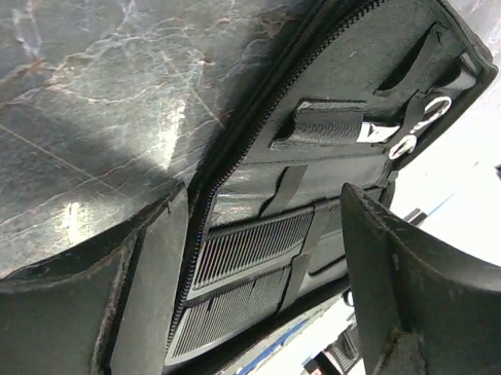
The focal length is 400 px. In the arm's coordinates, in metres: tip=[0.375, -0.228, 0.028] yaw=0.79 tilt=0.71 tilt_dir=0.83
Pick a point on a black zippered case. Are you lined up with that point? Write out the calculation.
Black zippered case: at (382, 66)
Spot straight below the gripper: (246, 174)
Error right in the image ≈ 0.072 m
Error up in the image ≈ 0.017 m
Image right, in the arm's axes = (cos(yaw), sin(yaw)) = (cos(0.79), sin(0.79)) = (0.704, 0.710)
Image up, in the arm's axes = (-sin(yaw), cos(yaw)) = (-0.710, 0.704)
Move = error right × image right + error up × image up = 0.072 × (0.704, 0.710) + 0.017 × (-0.710, 0.704) = (0.039, 0.063) m
Target = tip + move = (0.375, -0.228) + (0.039, 0.063) = (0.414, -0.165) m
Length of the move = √(0.039² + 0.063²) = 0.074 m
Lined up (within 0.02 m)? 0.074 ≥ 0.02, so no
